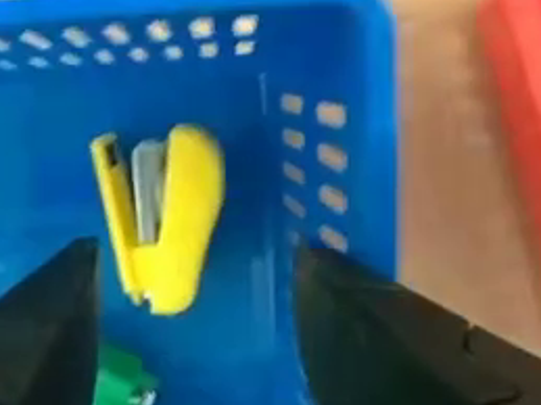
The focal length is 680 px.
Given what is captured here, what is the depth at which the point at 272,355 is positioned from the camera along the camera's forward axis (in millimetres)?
164

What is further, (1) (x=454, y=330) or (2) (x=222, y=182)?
(2) (x=222, y=182)

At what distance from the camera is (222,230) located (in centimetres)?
15.7

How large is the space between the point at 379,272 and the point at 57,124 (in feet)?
0.273

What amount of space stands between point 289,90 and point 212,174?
0.074 feet

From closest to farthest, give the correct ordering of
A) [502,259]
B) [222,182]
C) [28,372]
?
[28,372], [222,182], [502,259]

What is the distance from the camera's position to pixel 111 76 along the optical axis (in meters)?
0.147

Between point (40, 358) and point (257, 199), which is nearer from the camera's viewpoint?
point (40, 358)

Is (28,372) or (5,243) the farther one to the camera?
(5,243)

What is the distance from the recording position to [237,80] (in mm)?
149

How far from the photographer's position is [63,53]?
0.126 meters

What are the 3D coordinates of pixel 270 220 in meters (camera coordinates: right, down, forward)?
(-0.001, 0.004, 0.156)

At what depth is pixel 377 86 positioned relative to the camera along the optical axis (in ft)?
0.315

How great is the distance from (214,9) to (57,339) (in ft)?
0.162

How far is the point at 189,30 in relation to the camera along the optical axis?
0.361ft

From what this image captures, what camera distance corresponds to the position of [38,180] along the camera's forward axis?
15.2cm

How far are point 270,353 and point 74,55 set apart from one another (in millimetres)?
82

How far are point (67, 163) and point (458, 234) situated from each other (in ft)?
0.289

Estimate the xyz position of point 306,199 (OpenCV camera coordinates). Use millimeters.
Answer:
(6, -1, 132)

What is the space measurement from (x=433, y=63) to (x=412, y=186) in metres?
0.027

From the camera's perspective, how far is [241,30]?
0.368 feet

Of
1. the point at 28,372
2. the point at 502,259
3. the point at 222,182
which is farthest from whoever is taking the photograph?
the point at 502,259

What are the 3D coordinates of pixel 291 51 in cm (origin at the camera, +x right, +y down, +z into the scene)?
(0.4, -2.9, 13.1)
